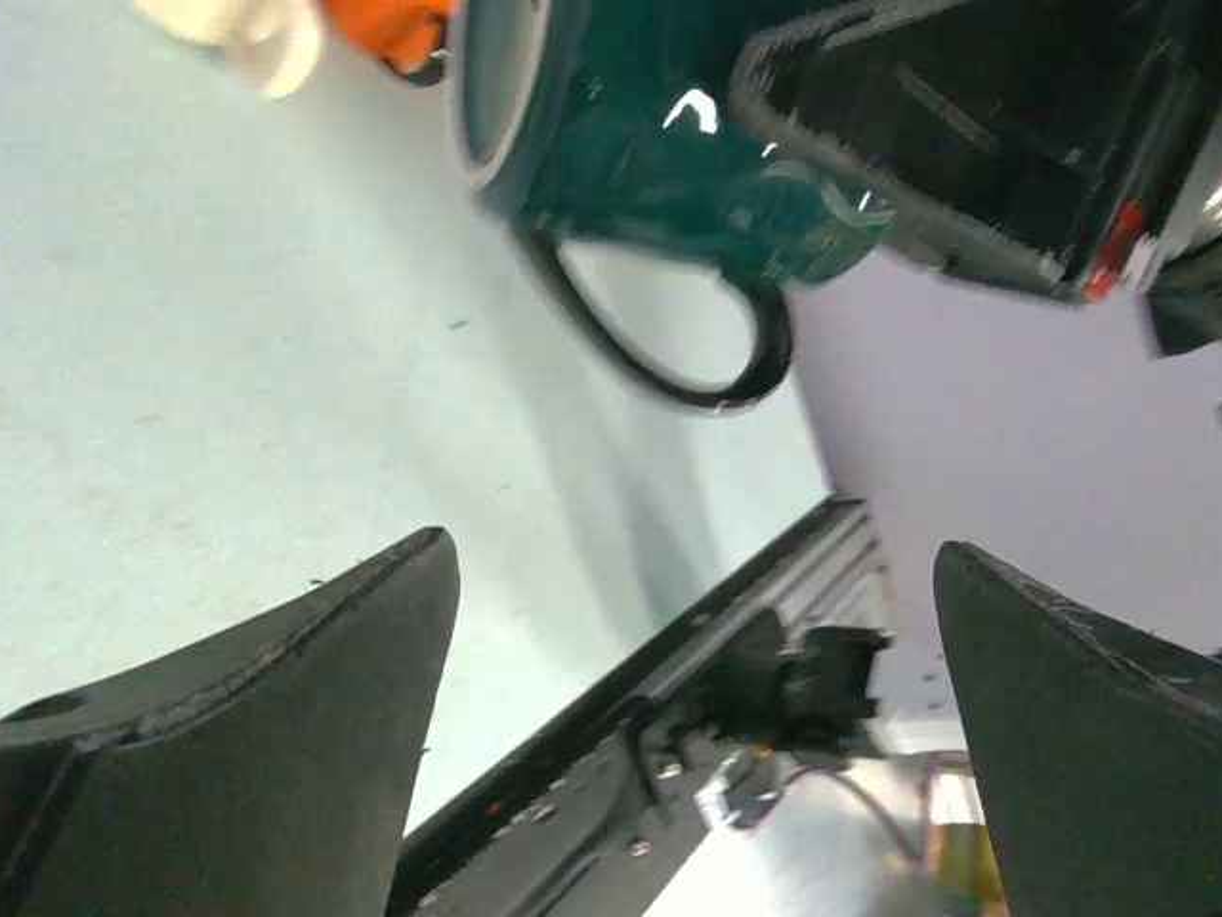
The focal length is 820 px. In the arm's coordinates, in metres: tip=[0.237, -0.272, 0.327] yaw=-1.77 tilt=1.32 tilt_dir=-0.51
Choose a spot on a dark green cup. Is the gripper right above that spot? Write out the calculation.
Dark green cup: at (606, 151)
Spot straight below the gripper: (127, 644)
Error right in the picture ~ -0.025 m, after correcting for the viewing angle (in raw pixels, the point is right of the landing spot)
Error up in the picture ~ 0.073 m
Picture right, in the arm's axes = (cos(yaw), sin(yaw)) = (cos(-1.77), sin(-1.77)) = (-0.198, -0.980)
Picture up, in the arm's axes = (-sin(yaw), cos(yaw)) = (0.980, -0.198)
Move = error right * picture right + error up * picture up = -0.025 * (-0.198, -0.980) + 0.073 * (0.980, -0.198) = (0.076, 0.010) m
New position = tip + move = (0.237, -0.272) + (0.076, 0.010) = (0.313, -0.262) m
Distance to move = sqrt(0.076**2 + 0.010**2) = 0.077 m
Lined up (within 0.02 m)? 0.077 >= 0.02, so no
